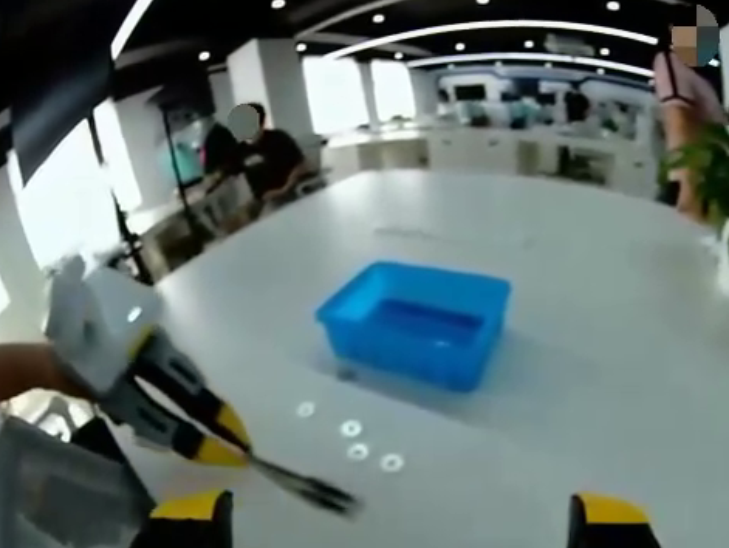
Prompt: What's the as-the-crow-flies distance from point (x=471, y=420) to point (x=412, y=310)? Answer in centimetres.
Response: 16.8 cm

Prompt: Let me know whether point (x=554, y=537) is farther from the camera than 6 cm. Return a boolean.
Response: true

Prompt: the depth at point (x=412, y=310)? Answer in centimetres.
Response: 38.5 cm

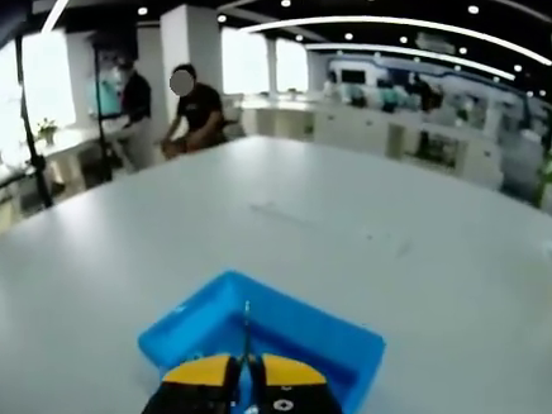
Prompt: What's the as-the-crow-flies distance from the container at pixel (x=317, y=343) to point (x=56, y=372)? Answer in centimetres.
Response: 27.1 cm

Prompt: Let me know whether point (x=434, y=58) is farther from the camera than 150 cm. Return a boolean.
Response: true

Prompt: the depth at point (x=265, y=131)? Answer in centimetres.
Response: 319.2 cm

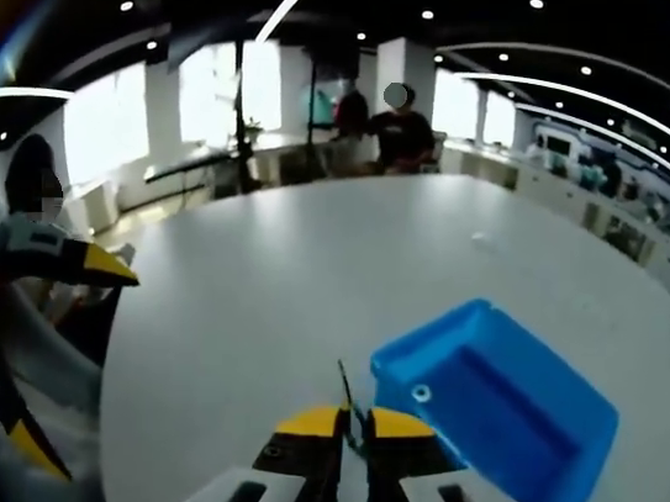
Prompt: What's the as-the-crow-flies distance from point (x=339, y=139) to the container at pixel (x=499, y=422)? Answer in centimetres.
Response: 227.8 cm

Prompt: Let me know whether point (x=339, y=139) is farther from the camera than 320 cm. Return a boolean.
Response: false

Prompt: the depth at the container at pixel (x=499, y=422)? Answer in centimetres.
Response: 13.7 cm

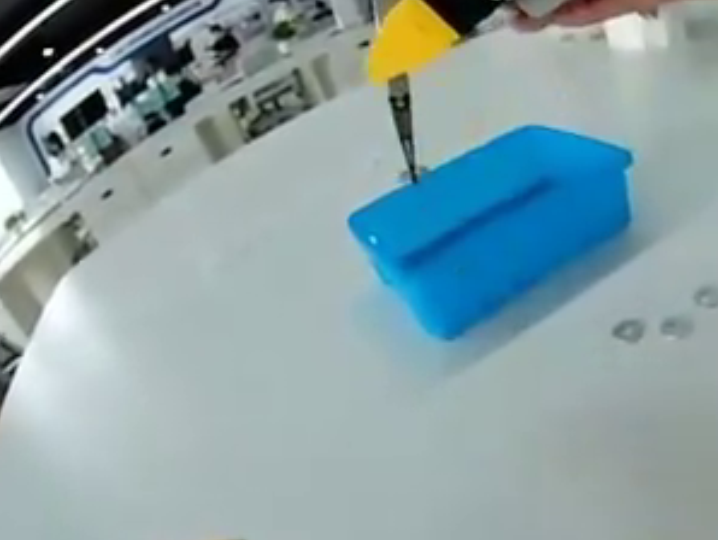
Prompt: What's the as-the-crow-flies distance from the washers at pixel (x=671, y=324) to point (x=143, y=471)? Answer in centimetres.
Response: 37.1 cm

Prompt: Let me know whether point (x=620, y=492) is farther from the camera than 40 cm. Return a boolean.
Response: false

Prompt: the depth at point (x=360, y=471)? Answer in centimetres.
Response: 25.0 cm

